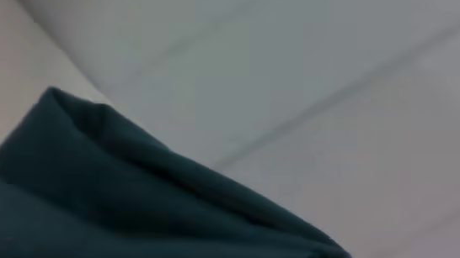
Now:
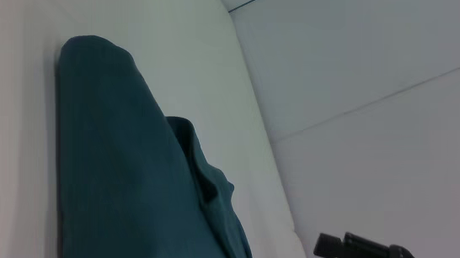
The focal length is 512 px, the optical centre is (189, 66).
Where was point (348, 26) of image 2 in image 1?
[317, 202]
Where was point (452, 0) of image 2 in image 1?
[415, 168]
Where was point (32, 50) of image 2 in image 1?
out of view
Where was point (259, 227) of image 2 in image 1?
out of view
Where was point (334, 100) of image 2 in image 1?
out of view
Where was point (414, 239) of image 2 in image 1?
out of view
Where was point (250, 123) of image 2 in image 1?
out of view
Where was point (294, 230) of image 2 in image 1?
out of view
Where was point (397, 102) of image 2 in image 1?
out of view
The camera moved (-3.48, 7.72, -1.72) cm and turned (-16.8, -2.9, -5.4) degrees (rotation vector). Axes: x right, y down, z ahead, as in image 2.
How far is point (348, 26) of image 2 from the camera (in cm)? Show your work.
Same point in image 1: (317, 202)
Lens distortion: small
With the camera's turn undone = (317, 202) rotated by (16.8, 2.9, 5.4) degrees = (334, 62)
Disparity in y = 62 − 26 = 36 px
Pixels from centre = 62 − 66 = -4 px
Depth = (focal length × move down − pixels from centre × move ahead) / disparity = (512 × 7.72 − (-4) × (-1.72)) / 36 = (3952.64 − 6.88) / 36 = 3945.76 / 36 = 109.6 cm
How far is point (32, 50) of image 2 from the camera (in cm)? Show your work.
Same point in image 1: out of view, so can't triangulate
Depth by eye ≈ 36.6 cm
